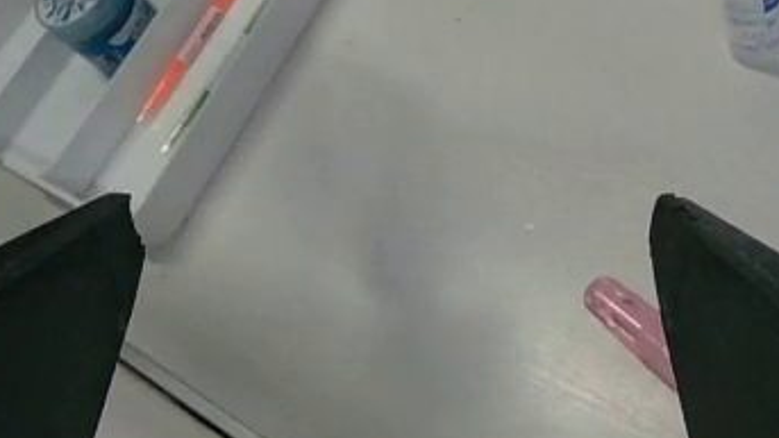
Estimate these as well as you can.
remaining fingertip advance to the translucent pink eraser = 125 mm
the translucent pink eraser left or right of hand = Right
